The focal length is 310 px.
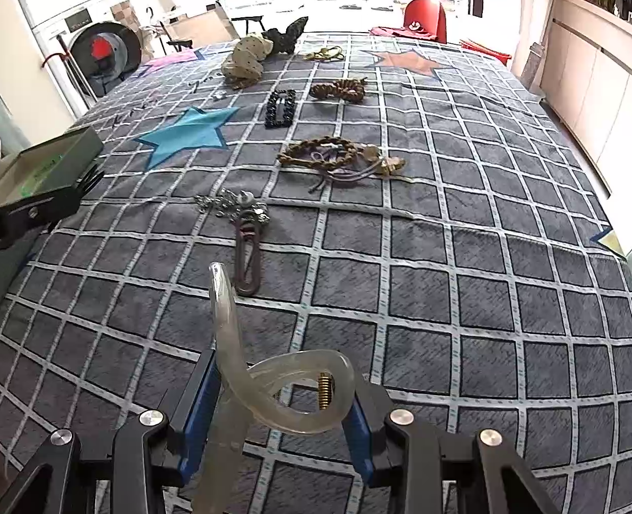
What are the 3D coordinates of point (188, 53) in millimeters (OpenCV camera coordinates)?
(-258, -453, 538)

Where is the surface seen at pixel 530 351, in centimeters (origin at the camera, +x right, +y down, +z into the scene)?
(12.7, 5.0, 14.5)

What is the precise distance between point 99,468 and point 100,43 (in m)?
1.991

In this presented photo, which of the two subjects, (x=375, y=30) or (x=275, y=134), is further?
(x=375, y=30)

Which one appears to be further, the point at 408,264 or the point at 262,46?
the point at 262,46

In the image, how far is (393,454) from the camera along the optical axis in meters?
0.067

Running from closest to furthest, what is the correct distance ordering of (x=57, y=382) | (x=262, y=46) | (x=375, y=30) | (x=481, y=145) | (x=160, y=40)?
(x=57, y=382) < (x=481, y=145) < (x=262, y=46) < (x=375, y=30) < (x=160, y=40)

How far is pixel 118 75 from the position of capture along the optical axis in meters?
1.405

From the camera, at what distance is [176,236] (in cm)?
20.8

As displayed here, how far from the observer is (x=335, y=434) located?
0.423ft

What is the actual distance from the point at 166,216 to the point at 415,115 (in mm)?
255

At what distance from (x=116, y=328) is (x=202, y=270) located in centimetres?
6.9

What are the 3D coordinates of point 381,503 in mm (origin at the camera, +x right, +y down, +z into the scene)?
(34, 109, 107)

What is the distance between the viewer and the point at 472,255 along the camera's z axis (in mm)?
186

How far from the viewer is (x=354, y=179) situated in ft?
0.737

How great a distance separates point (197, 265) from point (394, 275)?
0.123 metres

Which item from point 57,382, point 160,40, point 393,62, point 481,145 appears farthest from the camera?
point 160,40

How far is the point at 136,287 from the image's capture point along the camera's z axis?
7.22 inches

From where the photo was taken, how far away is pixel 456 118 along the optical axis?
11.34 inches

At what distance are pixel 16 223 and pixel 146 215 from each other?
0.135m

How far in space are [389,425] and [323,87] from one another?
12.84 inches

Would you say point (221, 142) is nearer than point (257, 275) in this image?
No

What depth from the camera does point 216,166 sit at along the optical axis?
0.832 feet
